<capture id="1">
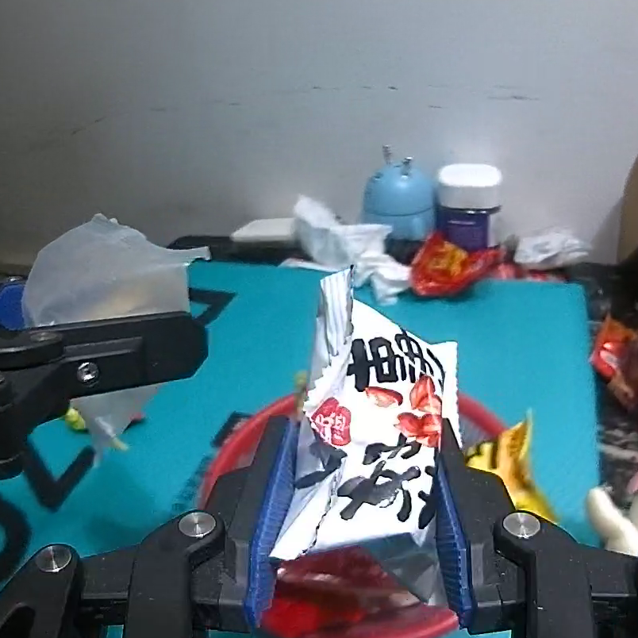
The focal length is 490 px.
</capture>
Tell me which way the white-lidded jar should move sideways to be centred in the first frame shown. left
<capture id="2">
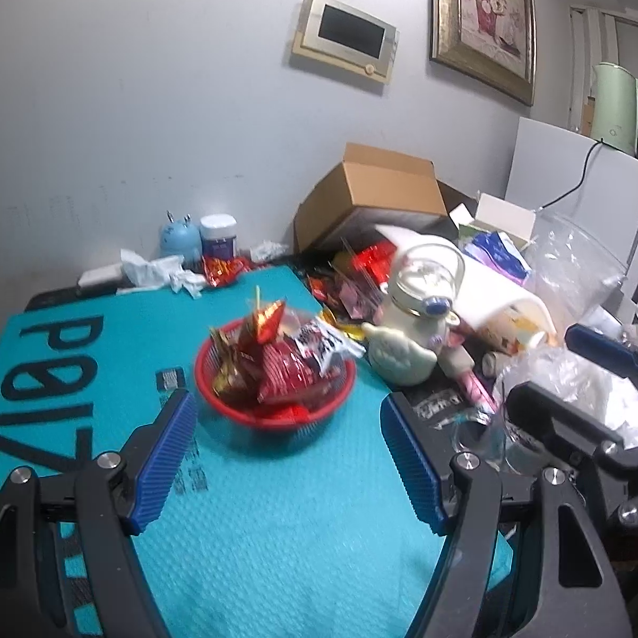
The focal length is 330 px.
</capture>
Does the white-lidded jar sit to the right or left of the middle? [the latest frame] left
